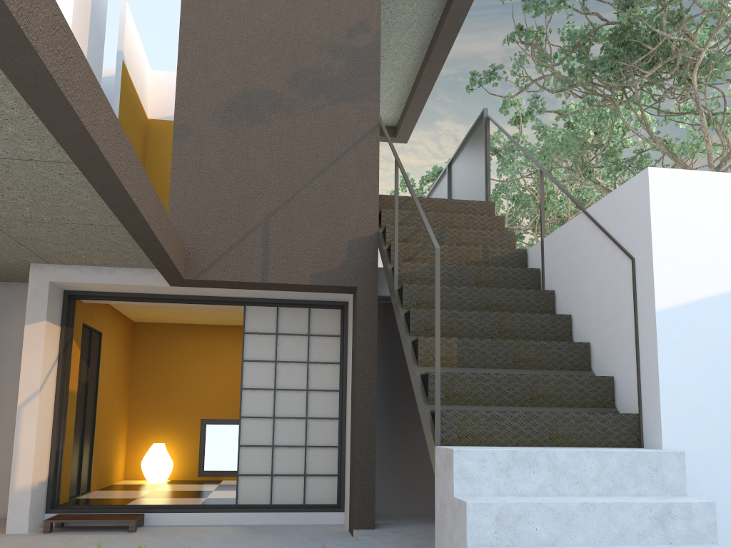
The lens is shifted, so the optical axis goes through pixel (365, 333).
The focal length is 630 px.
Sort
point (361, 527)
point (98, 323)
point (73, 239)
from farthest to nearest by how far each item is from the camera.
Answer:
point (98, 323)
point (361, 527)
point (73, 239)

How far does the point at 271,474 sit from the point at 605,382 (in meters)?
3.22

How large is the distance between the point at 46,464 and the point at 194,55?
3700 millimetres

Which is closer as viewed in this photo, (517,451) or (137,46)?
(517,451)

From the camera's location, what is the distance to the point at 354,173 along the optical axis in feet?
17.8

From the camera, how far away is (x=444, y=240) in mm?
5223

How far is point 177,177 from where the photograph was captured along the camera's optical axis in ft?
17.1

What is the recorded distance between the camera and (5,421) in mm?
5825

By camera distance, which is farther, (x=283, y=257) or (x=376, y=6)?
(x=376, y=6)

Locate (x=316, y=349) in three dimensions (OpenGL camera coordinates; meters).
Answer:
(-0.46, -0.16, -5.97)

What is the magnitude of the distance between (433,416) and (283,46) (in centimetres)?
376

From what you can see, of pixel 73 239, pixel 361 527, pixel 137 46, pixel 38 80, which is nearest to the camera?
pixel 38 80

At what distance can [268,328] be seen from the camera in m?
5.93

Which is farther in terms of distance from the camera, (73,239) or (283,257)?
(283,257)

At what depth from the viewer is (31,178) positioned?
3.40 m

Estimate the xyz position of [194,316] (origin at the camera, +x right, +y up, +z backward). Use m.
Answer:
(-2.14, 0.21, -7.88)

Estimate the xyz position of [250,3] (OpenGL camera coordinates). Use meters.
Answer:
(-1.01, 2.90, -5.52)

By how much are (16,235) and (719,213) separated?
178 inches

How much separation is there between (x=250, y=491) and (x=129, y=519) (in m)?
1.06

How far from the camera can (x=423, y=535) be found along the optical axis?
189 inches

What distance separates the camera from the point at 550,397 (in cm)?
361

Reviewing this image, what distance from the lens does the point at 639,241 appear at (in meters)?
3.48

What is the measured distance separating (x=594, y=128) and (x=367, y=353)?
19.8ft
